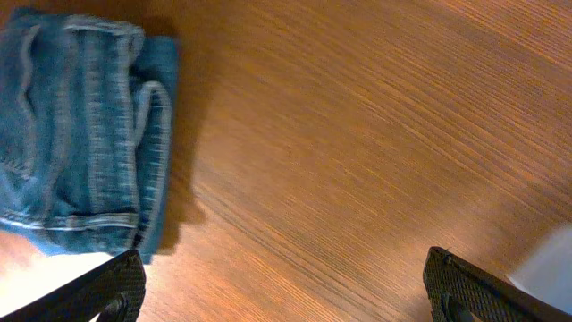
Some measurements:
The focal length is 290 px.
What left-right shift would put the TCP in line with the light blue jeans at (88, 74)?
6.9 inches left
how far is the light blue jeans at (88, 74) in front of gripper along the direction its pointing
about 7.5 inches
Tell me whether the hand should shift up or down, as the wrist camera sees it, to point at the light blue jeans at (88, 74).
up
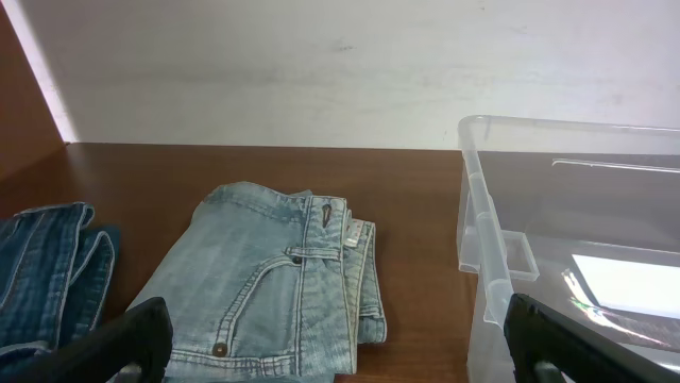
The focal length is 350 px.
What left-right shift would put the TCP in line with the light blue jeans at (262, 282)?
2.6 inches left
how far is the container at (570, 211) in front of gripper along the direction its pointing
about 10.4 inches
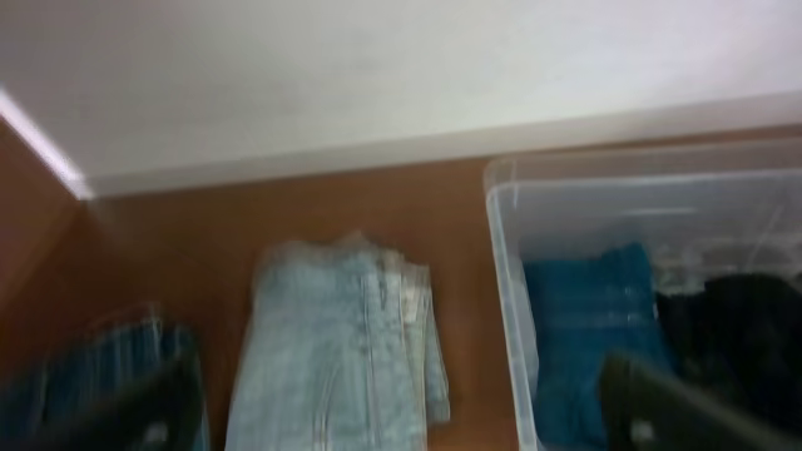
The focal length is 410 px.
What left-right shift would put the TCP in line with the black garment at (733, 325)?
12.0 inches right
how far is the container at (703, 201) in front of gripper along the direction its pointing
about 12.1 inches
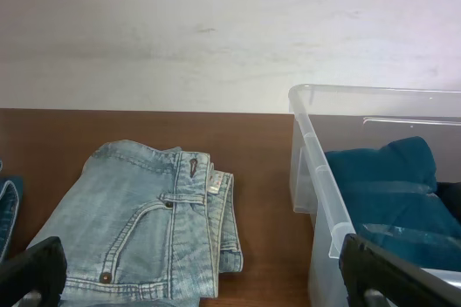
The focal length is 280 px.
What left-right shift would put the TCP in line with the light blue jeans at (139, 221)?
2.7 inches left
how far is the light blue jeans at (139, 221) in front of gripper along the direction its pointing
about 6.5 inches
